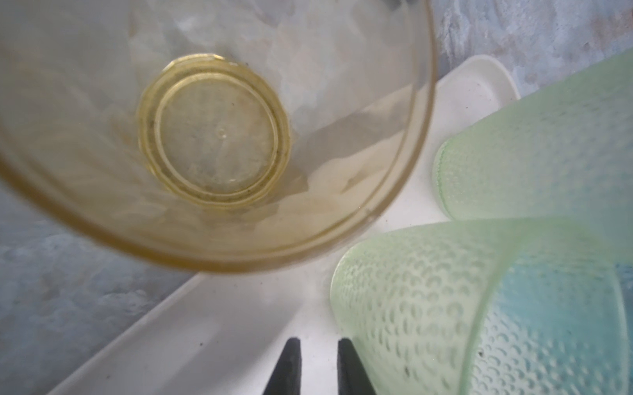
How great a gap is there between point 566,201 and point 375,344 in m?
0.078

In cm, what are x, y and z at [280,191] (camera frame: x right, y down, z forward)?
(-1.6, -0.2, 11.9)

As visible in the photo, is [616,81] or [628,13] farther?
[628,13]

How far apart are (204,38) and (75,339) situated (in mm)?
116

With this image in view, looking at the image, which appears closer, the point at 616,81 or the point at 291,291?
the point at 616,81

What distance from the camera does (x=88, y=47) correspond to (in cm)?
9.6

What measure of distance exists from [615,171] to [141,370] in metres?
0.163

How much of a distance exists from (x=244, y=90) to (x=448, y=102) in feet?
0.404

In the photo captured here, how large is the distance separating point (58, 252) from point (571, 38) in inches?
14.78

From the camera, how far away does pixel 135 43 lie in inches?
4.01

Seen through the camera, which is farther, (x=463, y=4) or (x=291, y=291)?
(x=463, y=4)

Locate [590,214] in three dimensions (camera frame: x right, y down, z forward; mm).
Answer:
(87, 5, 81)

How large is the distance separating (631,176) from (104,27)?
0.174 metres

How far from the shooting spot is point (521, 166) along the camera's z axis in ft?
0.332

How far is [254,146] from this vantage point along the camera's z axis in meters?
0.116

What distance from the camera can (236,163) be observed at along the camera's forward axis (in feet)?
0.369

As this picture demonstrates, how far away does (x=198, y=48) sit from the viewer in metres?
0.111

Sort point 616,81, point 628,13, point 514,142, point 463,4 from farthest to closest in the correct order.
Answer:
point 628,13, point 463,4, point 514,142, point 616,81

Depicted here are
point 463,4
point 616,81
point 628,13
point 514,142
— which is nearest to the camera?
point 616,81

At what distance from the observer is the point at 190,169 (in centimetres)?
10.5

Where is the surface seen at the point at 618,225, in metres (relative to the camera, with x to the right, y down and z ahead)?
(0.089, 0.008, 0.075)

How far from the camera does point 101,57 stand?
98mm

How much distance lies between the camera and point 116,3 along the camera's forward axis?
0.100m
